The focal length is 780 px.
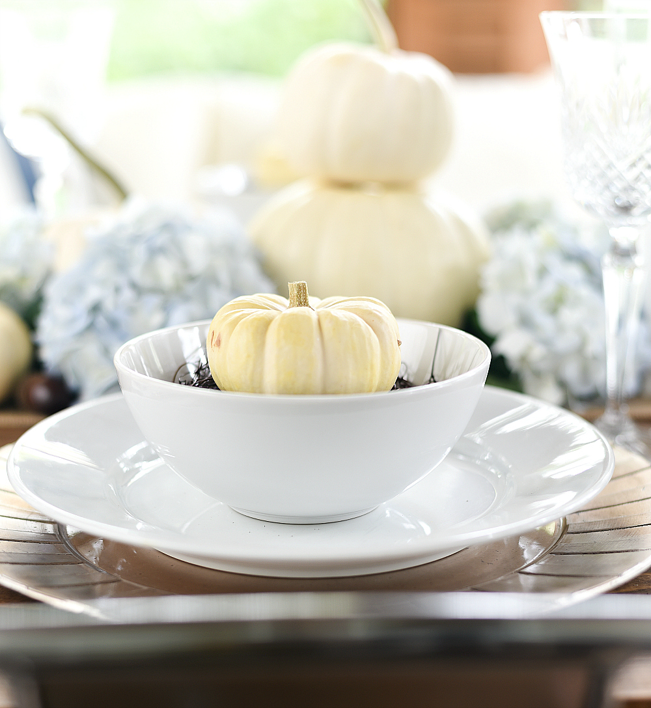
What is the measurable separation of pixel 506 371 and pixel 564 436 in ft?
1.07

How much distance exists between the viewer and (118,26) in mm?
3688

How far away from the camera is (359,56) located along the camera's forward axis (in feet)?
2.81

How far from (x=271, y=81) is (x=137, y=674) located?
2.93 meters

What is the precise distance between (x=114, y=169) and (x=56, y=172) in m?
1.11

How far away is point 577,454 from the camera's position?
41 centimetres

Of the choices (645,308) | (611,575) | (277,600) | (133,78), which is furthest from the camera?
(133,78)

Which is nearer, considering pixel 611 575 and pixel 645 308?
pixel 611 575

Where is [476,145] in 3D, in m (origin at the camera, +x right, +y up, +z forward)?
(0.40, 0.55, 2.04)

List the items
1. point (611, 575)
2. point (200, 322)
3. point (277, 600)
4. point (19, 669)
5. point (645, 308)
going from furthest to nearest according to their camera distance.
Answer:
1. point (645, 308)
2. point (200, 322)
3. point (611, 575)
4. point (277, 600)
5. point (19, 669)

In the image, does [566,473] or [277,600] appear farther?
[566,473]

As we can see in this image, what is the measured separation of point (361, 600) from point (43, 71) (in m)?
1.05

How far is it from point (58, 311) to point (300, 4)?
3.30 m

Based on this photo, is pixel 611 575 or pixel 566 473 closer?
pixel 611 575

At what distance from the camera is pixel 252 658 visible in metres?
0.20

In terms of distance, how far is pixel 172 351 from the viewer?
44cm

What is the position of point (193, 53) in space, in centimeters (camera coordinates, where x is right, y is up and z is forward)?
(-63, 144, 374)

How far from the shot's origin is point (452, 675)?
0.22 m

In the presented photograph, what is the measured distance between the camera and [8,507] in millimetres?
398

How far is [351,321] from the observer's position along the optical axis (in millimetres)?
387

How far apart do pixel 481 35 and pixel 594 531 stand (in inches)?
130

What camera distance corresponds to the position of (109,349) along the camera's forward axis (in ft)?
2.32

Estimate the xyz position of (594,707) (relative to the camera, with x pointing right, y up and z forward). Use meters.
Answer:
(0.09, -0.11, 0.25)
